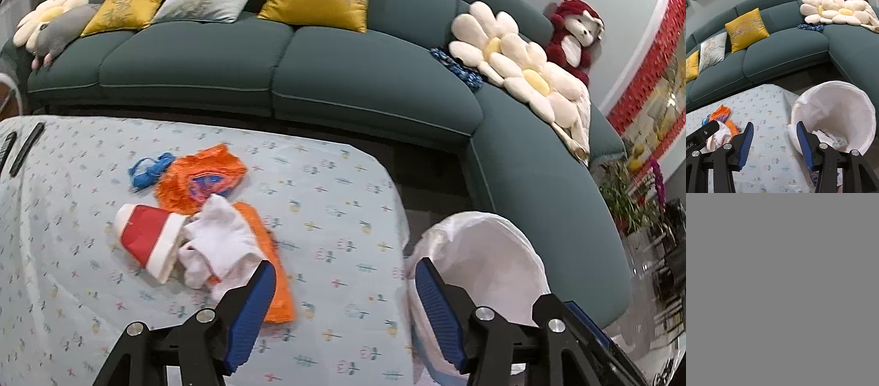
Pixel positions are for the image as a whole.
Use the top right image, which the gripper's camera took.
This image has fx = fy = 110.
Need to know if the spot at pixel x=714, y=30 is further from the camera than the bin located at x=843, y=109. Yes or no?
Yes.
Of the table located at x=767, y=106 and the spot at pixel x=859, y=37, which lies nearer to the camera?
The table located at x=767, y=106.
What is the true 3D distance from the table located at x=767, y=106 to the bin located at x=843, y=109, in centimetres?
Approximately 29.5 centimetres.
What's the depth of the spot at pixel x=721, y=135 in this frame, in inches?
Approximately 12.0 inches.
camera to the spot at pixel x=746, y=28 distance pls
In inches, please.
Approximately 36.4 inches.
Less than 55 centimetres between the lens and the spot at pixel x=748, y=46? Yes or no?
No.
